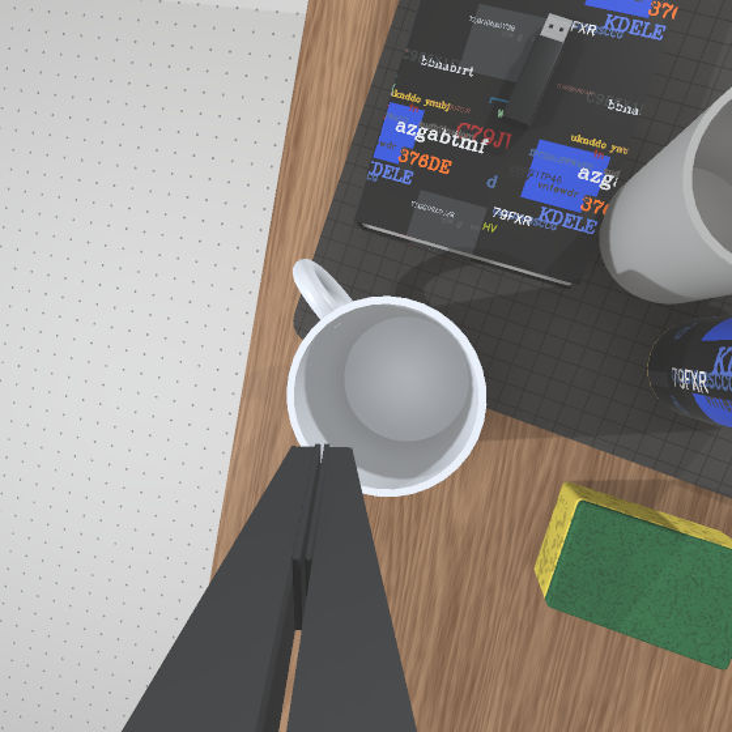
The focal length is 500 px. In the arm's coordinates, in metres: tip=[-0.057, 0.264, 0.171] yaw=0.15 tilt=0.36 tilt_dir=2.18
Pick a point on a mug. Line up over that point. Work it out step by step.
Mug: pixel (384, 386)
Going straight down, the gripper lands at: (396, 397)
Offset right in the picture ≈ -0.007 m
Offset up in the picture ≈ 0.006 m
Picture right, in the arm's axes = (cos(yaw), sin(yaw)) = (cos(0.15), sin(0.15)) = (0.989, 0.149)
Picture up, in the arm's axes = (-sin(yaw), cos(yaw)) = (-0.149, 0.989)
Move = offset right * picture right + offset up * picture up = -0.007 * (0.989, 0.149) + 0.006 * (-0.149, 0.989) = (-0.008, 0.005) m
Goal = tip + move = (-0.057, 0.264) + (-0.008, 0.005) = (-0.065, 0.269) m
Distance to move = sqrt((-0.008)^2 + 0.005^2) = 0.009 m
Lined up before the move (within 0.02 m)? 0.009 < 0.02, so yes
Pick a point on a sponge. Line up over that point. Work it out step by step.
Sponge: pixel (639, 574)
Going straight down, the gripper lands at: (396, 397)
Offset right in the picture ≈ 0.125 m
Offset up in the picture ≈ -0.077 m
Picture right, in the arm's axes = (cos(yaw), sin(yaw)) = (cos(0.15), sin(0.15)) = (0.989, 0.149)
Picture up, in the arm's axes = (-sin(yaw), cos(yaw)) = (-0.149, 0.989)
Move = offset right * picture right + offset up * picture up = 0.125 * (0.989, 0.149) + (-0.077) * (-0.149, 0.989) = (0.135, -0.058) m
Goal = tip + move = (-0.057, 0.264) + (0.135, -0.058) = (0.078, 0.206) m
Distance to move = sqrt(0.135^2 + (-0.058)^2) = 0.147 m
Lined up before the move (within 0.02 m)? 0.147 >= 0.02, so no
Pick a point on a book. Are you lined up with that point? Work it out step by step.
Book: pixel (494, 165)
Going straight down, the gripper lands at: (396, 397)
Offset right in the picture ≈ 0.049 m
Offset up in the picture ≈ 0.125 m
Picture right, in the arm's axes = (cos(yaw), sin(yaw)) = (cos(0.15), sin(0.15)) = (0.989, 0.149)
Picture up, in the arm's axes = (-sin(yaw), cos(yaw)) = (-0.149, 0.989)
Move = offset right * picture right + offset up * picture up = 0.049 * (0.989, 0.149) + 0.125 * (-0.149, 0.989) = (0.030, 0.131) m
Goal = tip + move = (-0.057, 0.264) + (0.030, 0.131) = (-0.027, 0.395) m
Distance to move = sqrt(0.030^2 + 0.131^2) = 0.134 m
Lined up (within 0.02 m)? 0.134 >= 0.02, so no
